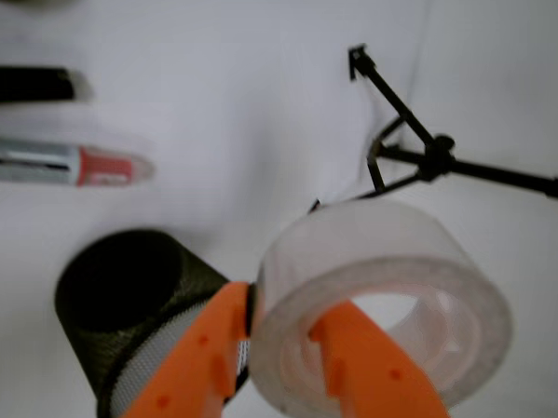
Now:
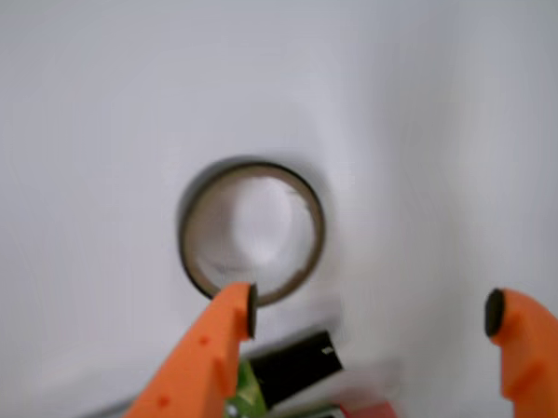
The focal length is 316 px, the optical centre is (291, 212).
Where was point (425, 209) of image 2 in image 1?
[160, 0]
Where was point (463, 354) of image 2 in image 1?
[210, 155]
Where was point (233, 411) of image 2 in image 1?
out of view
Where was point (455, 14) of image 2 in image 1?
out of view
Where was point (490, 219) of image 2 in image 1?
[222, 39]
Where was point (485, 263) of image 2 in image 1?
[222, 79]
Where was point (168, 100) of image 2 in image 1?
out of view
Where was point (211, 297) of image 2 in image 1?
out of view
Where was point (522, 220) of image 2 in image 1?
[251, 55]
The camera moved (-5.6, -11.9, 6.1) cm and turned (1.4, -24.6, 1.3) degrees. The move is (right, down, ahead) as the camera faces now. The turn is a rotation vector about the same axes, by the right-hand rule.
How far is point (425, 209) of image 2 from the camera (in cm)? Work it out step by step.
In image 1: (160, 0)
Lens distortion: small
Without the rotation = (160, 0) rotated by (-1.4, 24.6, -1.3) degrees = (299, 28)
Shift in y = 28 - 209 = -181 px
Pixels from centre = 28 - 212 = -184 px
Depth = (focal length * move down - pixels from centre * move ahead) / shift = (316 * (-11.9) - (-184) * 6.1) / (-181) = (-3760.4 - (-1122.4)) / (-181) = -2638 / (-181) = 14.6 cm
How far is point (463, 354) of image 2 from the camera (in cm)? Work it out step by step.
In image 1: (210, 155)
Lens distortion: small
Without the rotation = (210, 155) rotated by (-1.4, 24.6, -1.3) degrees = (347, 164)
Shift in y = 164 - 354 = -190 px
Pixels from centre = 164 - 212 = -48 px
Depth = (focal length * move down - pixels from centre * move ahead) / shift = (316 * (-11.9) - (-48) * 6.1) / (-190) = (-3760.4 - (-292.8)) / (-190) = -3467.6 / (-190) = 18.3 cm
